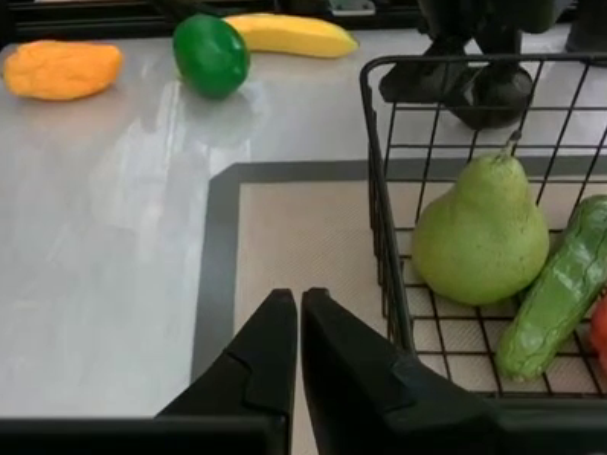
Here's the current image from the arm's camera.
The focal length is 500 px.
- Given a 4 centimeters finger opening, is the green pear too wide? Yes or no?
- yes
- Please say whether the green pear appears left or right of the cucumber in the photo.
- left
